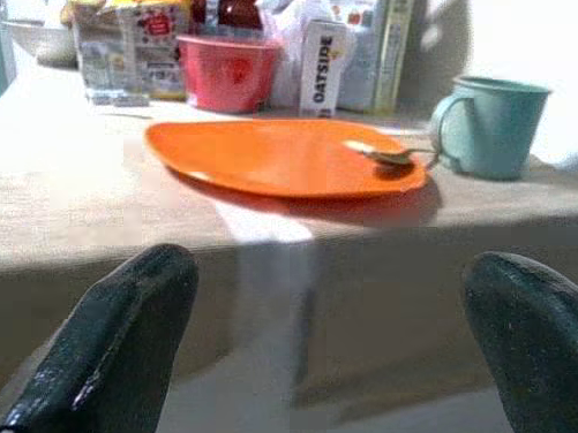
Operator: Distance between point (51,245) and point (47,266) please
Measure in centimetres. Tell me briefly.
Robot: Somewhere around 1.9 cm.
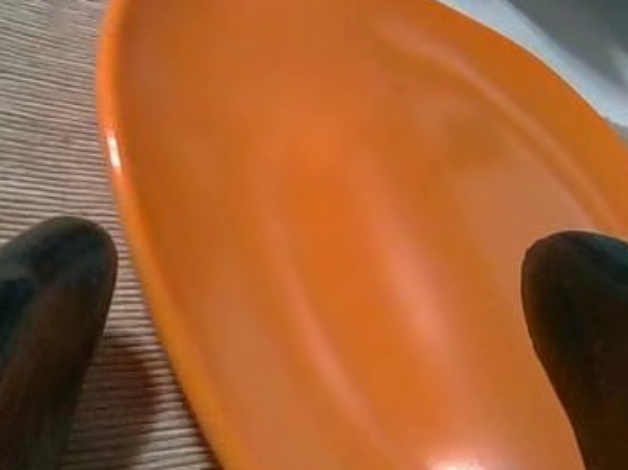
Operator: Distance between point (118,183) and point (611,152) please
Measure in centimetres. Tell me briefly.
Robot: Somewhere around 20.7 cm.
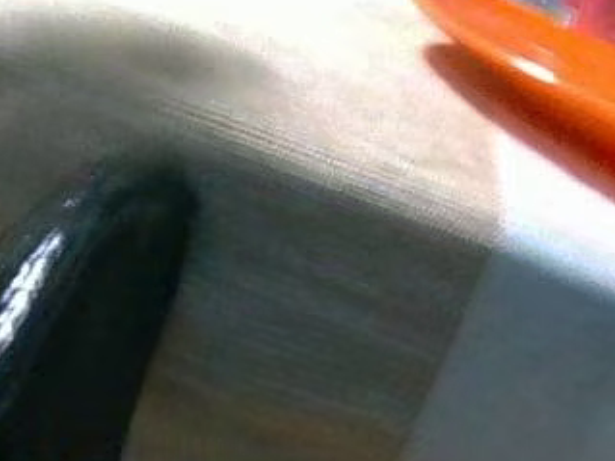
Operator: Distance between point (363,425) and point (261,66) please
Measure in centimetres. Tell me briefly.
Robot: Somewhere around 6.1 cm.
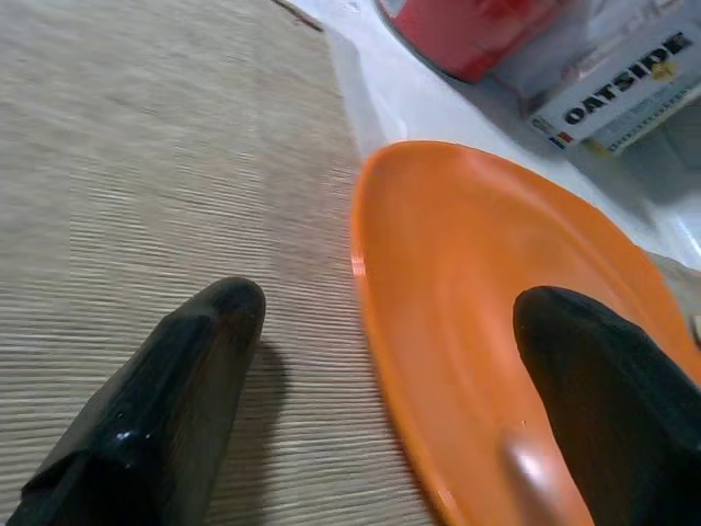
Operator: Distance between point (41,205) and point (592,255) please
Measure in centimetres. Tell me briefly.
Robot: Somewhere around 24.5 cm.
